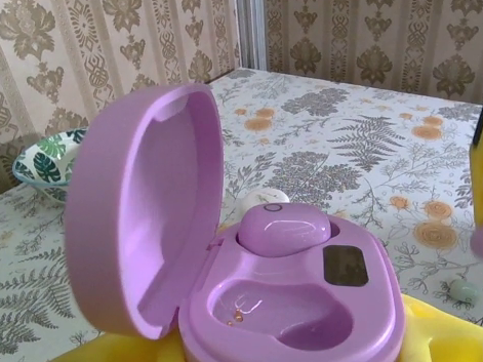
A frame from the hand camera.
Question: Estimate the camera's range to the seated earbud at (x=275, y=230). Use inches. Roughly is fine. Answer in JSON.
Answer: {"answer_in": 3}

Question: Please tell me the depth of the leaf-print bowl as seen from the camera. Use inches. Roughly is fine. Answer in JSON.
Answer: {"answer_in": 17}

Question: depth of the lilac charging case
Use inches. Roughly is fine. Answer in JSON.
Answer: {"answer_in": 3}

